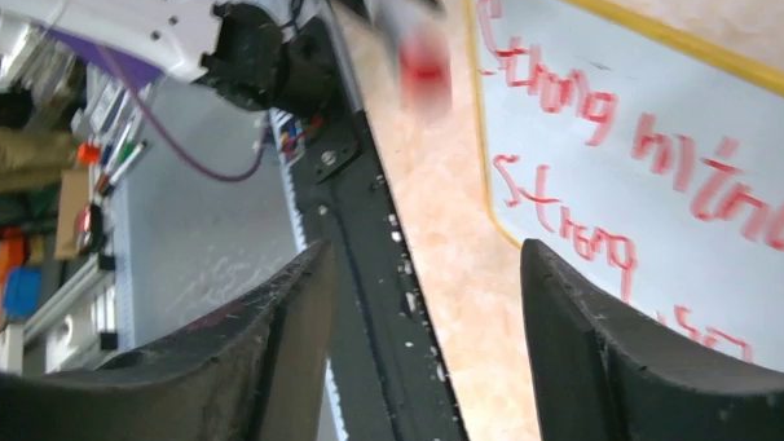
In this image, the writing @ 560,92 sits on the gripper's right.
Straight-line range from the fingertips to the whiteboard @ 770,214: 13.8 centimeters.
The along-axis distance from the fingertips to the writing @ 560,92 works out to 12.7 centimeters.
